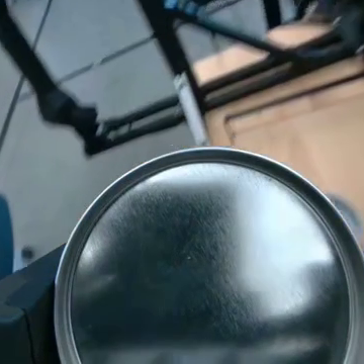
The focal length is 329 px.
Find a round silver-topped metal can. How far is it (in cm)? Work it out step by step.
Pixel: (213, 264)
Endpoints: (62, 255), (362, 255)
Span in the image = 362 − 62 = 300 px
Physical span ≈ 6.7 cm
Distance from the camera = focal length × physical span / span in the image = 329 × 6.7 / 300 = 7.3 cm
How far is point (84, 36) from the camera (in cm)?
316.9
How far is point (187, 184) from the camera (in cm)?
8.1
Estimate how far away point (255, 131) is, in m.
0.419
